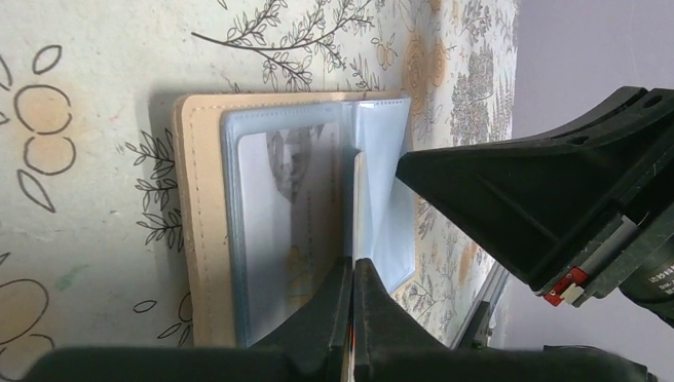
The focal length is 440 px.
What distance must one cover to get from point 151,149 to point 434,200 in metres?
0.138

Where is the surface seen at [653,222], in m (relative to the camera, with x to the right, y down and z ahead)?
(0.128, 0.013, 0.170)

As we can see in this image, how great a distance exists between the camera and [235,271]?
0.398 feet

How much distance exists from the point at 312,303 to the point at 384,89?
0.137 metres

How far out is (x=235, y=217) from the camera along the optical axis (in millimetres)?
119

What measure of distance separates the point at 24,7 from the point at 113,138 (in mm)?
27

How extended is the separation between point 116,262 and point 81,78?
0.126 feet

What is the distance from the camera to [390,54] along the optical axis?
0.213 m

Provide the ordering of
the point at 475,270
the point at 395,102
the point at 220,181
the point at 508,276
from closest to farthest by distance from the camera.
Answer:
the point at 220,181 < the point at 395,102 < the point at 475,270 < the point at 508,276

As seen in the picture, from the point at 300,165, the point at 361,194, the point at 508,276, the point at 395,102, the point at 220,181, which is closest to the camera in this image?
the point at 220,181

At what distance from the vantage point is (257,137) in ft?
0.406

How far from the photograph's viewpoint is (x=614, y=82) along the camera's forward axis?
54.6 centimetres

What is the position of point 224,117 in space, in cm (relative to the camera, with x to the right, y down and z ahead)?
(-2.8, -1.8, 11.3)

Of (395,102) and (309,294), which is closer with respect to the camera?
(309,294)

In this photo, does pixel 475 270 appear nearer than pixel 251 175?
No

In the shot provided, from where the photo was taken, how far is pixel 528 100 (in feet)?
1.969

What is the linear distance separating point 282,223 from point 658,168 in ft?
0.499

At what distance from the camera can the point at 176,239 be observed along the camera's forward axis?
111 millimetres

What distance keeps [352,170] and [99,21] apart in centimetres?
10.2

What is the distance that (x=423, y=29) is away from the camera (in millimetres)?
249

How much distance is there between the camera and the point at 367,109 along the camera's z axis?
0.181m

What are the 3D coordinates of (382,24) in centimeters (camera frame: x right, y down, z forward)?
(2.1, -7.6, 20.2)
